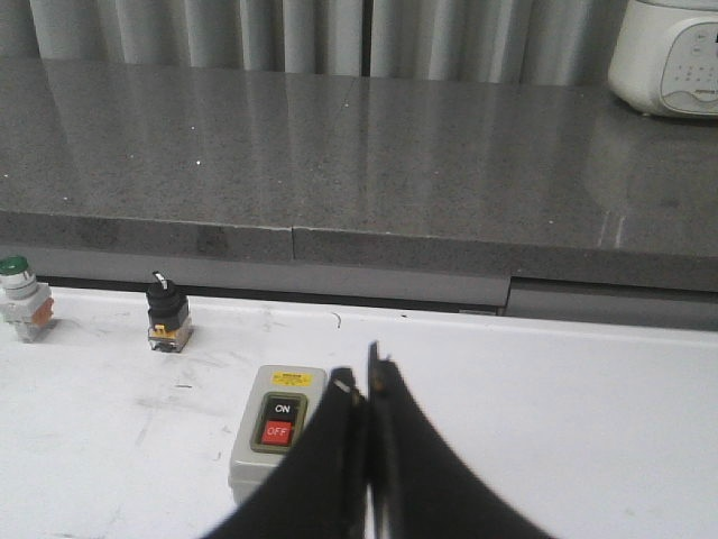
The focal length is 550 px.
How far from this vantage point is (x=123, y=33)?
1.081m

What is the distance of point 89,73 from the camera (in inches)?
40.36

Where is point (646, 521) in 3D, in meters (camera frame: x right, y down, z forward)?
(0.204, 0.185, 0.389)

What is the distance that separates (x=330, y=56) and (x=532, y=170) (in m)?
0.568

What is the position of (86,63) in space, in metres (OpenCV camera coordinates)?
(-0.527, -0.378, 1.093)

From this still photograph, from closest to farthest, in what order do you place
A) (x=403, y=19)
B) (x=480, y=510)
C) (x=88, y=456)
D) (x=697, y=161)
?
(x=480, y=510) < (x=88, y=456) < (x=697, y=161) < (x=403, y=19)

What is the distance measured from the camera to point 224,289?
0.604 metres

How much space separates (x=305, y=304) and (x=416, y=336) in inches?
4.91

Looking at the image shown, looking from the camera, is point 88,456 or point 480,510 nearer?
point 480,510

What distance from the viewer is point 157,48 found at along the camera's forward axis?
1.121 m

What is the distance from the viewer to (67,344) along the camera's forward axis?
0.528 metres

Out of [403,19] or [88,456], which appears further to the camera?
[403,19]

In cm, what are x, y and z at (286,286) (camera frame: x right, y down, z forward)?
(-7.4, 3.3, 59.6)

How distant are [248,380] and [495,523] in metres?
0.453

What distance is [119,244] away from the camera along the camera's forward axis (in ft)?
1.855

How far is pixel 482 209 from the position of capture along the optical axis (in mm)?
589

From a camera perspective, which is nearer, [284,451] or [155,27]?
[284,451]

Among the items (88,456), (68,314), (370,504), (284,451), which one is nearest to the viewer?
(370,504)

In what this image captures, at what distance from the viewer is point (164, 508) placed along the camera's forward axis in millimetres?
388

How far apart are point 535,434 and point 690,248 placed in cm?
23.9

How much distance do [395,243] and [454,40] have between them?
0.662m

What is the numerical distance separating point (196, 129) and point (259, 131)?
0.088 meters

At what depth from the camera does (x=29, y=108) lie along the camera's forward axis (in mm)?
838
